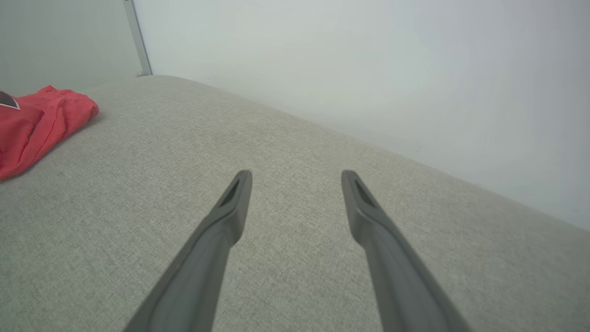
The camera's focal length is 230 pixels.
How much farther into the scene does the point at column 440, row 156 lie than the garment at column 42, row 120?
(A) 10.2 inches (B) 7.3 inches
(B) 7.3 inches
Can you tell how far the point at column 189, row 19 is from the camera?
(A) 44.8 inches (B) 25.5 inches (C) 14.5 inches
(B) 25.5 inches
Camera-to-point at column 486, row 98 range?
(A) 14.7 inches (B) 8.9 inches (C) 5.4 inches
(A) 14.7 inches
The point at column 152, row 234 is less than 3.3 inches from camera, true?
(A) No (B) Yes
(A) No
